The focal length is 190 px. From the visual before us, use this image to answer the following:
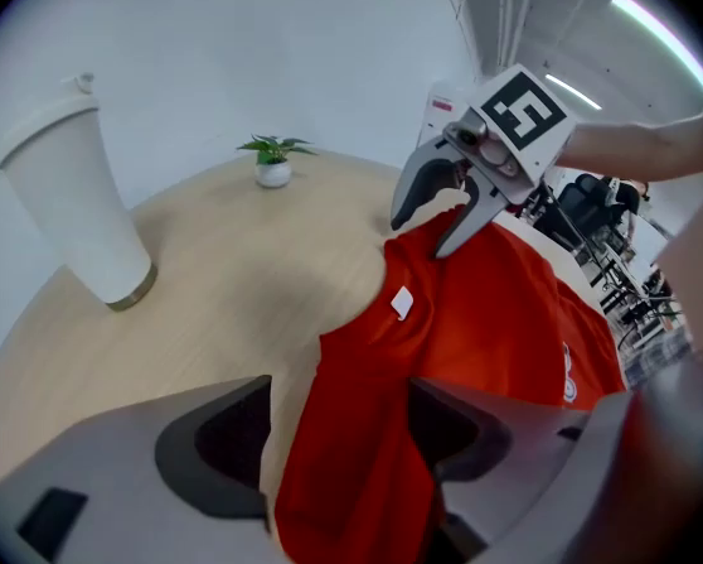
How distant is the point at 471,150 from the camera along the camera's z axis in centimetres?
14.9

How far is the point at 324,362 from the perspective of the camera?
107mm

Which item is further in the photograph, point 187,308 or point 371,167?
point 371,167

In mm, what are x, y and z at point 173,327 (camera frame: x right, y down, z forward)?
(-145, 37, 116)

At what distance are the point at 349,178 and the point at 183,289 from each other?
352mm

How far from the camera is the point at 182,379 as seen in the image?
0.310 ft

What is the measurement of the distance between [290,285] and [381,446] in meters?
0.138

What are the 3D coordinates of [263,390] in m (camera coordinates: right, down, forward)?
(-0.037, 0.047, 0.071)

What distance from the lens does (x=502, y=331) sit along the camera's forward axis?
6.10 inches

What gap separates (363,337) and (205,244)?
0.202 m

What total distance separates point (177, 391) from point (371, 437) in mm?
130

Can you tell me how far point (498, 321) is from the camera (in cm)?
16.4

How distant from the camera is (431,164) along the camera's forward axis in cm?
17.6

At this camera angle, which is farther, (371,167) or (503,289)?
(371,167)

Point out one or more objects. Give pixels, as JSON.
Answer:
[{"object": "cup", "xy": [71, 199]}]

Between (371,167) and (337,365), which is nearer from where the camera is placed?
(337,365)

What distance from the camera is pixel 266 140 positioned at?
0.816 ft

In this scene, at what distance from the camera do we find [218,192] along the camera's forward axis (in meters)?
0.269
